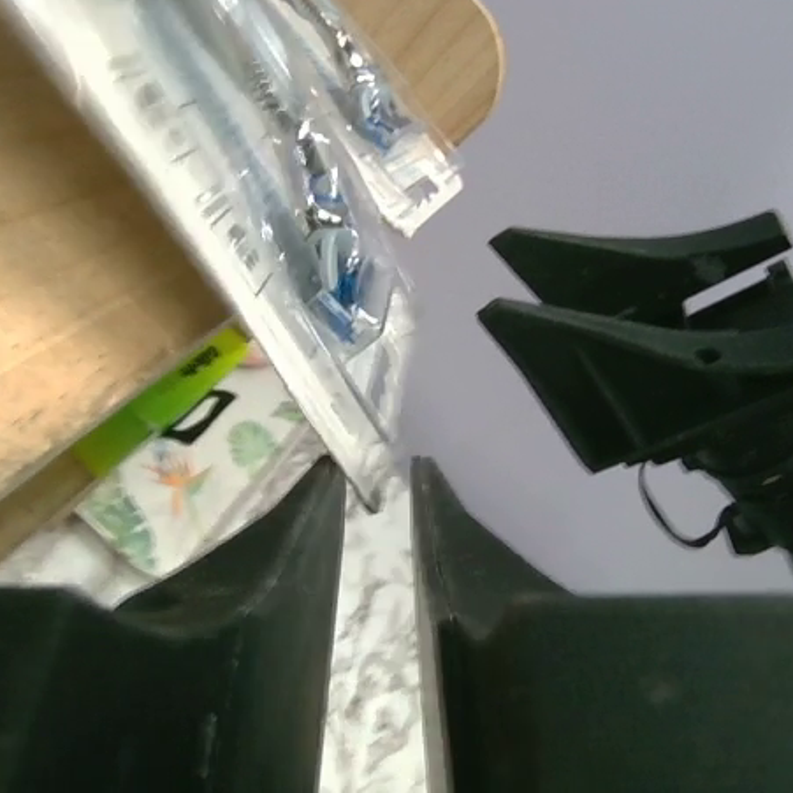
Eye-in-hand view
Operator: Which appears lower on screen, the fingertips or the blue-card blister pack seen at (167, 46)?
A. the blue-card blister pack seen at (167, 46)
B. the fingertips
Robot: B
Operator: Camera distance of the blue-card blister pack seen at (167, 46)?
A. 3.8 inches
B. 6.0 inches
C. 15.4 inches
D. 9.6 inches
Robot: B
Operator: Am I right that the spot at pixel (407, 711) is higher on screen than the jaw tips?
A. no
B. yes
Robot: A
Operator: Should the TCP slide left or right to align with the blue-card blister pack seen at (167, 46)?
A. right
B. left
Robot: B
